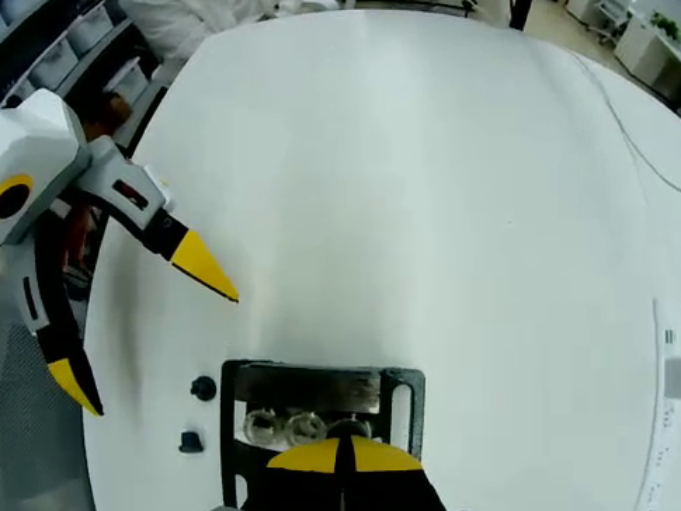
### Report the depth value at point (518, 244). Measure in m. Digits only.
0.201

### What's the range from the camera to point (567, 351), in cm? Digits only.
16.8

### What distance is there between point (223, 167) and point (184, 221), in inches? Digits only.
2.4

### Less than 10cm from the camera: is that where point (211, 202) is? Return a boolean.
false

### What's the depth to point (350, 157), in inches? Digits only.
9.5

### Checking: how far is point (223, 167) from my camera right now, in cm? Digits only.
25.3

